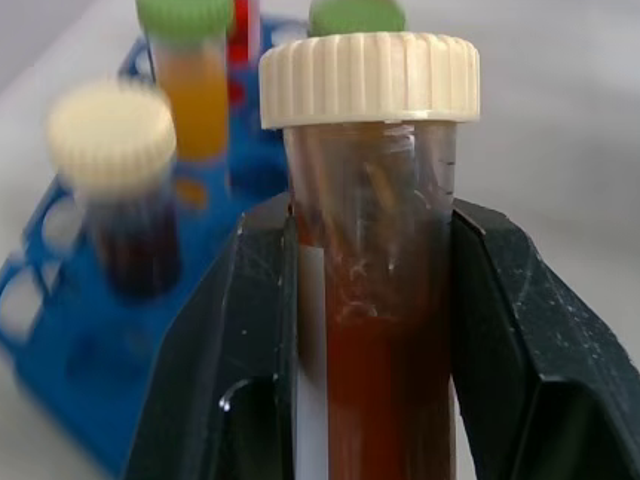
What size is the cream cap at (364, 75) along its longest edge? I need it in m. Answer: 0.030
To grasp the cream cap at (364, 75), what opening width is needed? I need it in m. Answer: 0.011
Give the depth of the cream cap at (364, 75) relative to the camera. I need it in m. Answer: 0.073
